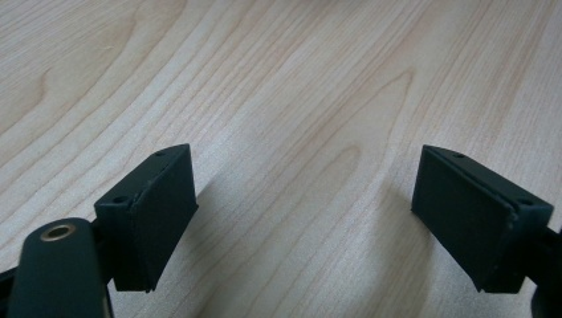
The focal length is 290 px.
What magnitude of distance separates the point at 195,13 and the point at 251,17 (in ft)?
0.095

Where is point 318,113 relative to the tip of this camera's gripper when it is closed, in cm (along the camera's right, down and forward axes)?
(0.6, -2.6, 0.5)

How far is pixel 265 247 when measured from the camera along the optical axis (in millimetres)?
95

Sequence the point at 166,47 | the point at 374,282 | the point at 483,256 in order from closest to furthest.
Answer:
the point at 483,256, the point at 374,282, the point at 166,47

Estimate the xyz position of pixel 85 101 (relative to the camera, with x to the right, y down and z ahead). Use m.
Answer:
(-0.084, -0.025, 0.122)

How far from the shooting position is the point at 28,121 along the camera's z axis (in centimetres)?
11.8

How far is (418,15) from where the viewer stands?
0.146 m

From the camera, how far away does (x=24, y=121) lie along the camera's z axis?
4.64 inches

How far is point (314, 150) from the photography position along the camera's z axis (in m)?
0.111

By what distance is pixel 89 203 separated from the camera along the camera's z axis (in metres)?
0.102

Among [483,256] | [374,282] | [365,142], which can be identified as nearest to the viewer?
[483,256]

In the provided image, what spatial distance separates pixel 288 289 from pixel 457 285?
5.3 cm

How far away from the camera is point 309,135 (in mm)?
114

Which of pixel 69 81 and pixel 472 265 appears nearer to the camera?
pixel 472 265

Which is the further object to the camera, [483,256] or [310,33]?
[310,33]

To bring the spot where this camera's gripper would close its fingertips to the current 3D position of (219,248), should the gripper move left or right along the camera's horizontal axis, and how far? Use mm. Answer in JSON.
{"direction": "left", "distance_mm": 30}

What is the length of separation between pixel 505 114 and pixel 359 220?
8.0 cm

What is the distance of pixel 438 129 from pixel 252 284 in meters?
0.092

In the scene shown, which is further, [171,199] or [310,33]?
[310,33]

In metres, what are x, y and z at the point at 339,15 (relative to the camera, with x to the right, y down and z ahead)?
(0.030, -0.073, 0.146)

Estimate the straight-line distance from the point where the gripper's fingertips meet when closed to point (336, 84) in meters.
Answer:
0.045

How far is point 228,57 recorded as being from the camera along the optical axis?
0.133 m

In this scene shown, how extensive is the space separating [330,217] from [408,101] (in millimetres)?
62

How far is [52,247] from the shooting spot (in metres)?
0.051

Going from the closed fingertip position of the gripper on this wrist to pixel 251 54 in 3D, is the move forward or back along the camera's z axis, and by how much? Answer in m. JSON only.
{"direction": "forward", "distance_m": 0.020}

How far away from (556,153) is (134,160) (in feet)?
0.533

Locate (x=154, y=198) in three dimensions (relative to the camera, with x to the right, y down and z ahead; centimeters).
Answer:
(-2.8, 0.9, 6.4)
